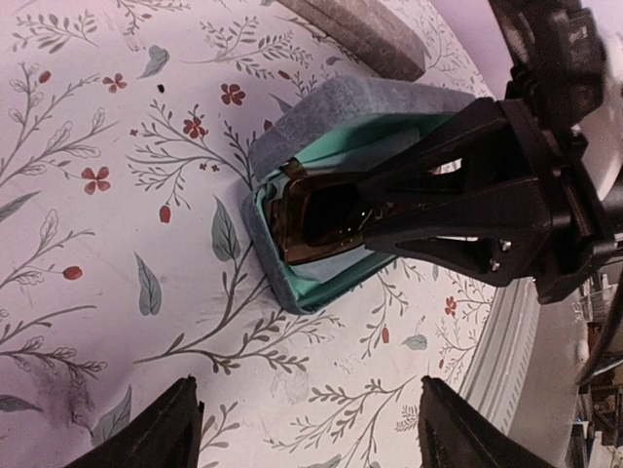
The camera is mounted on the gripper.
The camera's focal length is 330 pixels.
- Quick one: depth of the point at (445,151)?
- Around 13.9 cm
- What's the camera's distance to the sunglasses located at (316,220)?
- Around 16.6 cm
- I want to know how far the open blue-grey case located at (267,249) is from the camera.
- Around 15.5 cm
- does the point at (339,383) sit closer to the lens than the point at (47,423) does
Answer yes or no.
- No
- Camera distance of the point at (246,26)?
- Around 20.2 cm
